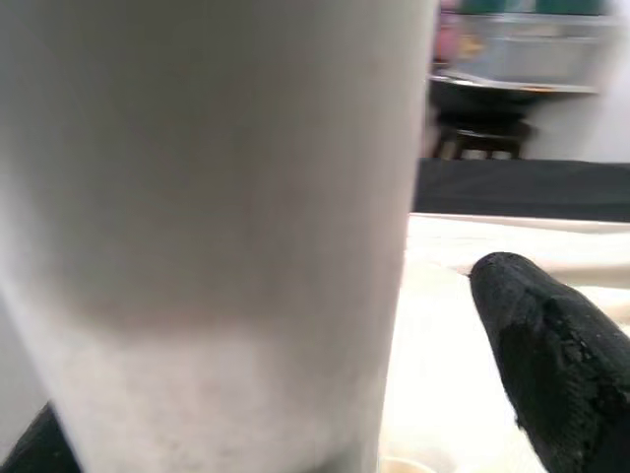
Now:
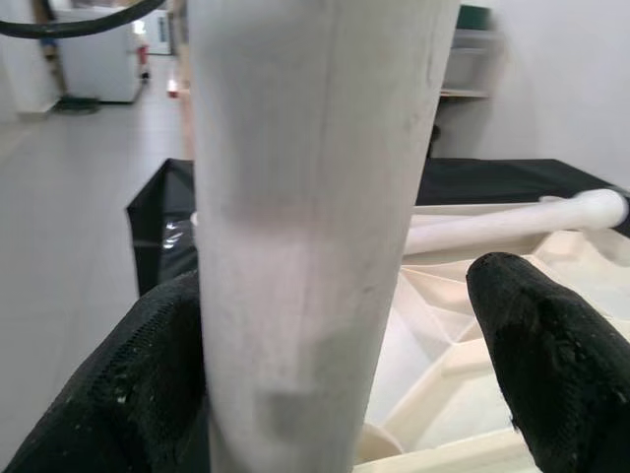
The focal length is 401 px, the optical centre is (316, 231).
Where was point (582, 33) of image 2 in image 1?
out of view
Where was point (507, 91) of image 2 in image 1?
[624, 82]
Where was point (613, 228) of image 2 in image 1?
out of view
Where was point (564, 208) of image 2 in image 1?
out of view
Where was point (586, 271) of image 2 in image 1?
out of view
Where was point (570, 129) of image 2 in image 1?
out of view
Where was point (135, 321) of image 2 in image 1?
on the gripper
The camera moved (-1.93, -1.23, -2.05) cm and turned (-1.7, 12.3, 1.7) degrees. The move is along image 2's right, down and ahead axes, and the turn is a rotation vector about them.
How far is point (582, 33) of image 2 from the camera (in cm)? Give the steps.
Same point in image 1: out of view, so can't triangulate
Depth by eye ≈ 76.1 cm
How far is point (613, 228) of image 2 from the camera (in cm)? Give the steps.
Same point in image 1: out of view, so can't triangulate
Depth by eye ≈ 46.0 cm
